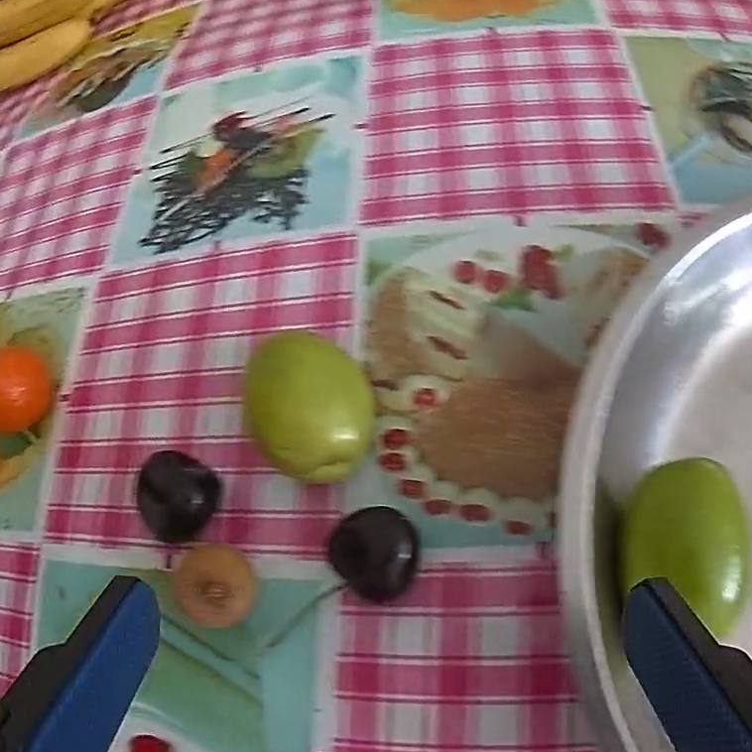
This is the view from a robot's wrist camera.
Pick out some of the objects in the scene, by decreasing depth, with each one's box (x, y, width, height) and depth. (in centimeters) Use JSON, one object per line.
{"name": "black plum", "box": [136, 449, 86, 95], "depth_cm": 17.7}
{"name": "green apple", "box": [243, 331, 132, 152], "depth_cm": 16.5}
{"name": "brown round fruit", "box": [171, 544, 87, 84], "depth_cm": 16.3}
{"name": "black plum", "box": [327, 506, 94, 97], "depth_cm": 16.1}
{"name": "green mango", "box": [620, 458, 132, 180], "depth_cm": 13.5}

